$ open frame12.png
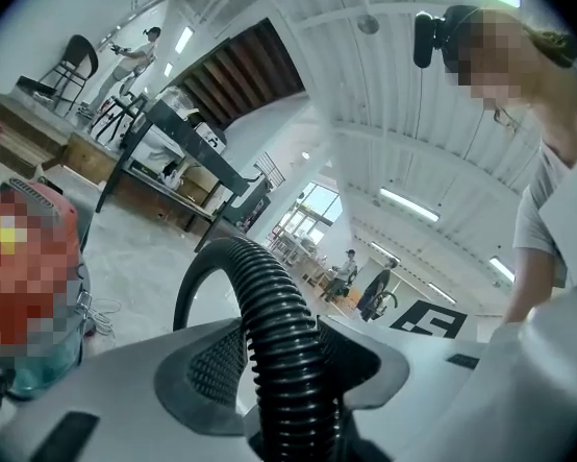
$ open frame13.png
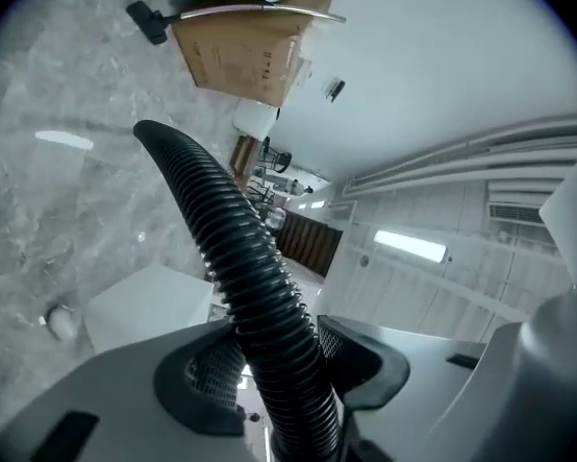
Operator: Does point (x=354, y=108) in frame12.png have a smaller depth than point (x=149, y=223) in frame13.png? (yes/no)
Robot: No.
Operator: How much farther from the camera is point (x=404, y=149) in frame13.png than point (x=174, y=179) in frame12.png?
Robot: 0.73 meters.
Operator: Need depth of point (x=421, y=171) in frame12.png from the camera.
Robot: 2.10 meters.
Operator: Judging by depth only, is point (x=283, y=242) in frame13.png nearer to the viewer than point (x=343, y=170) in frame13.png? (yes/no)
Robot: No.
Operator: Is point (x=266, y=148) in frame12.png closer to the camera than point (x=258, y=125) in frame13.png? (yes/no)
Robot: No.
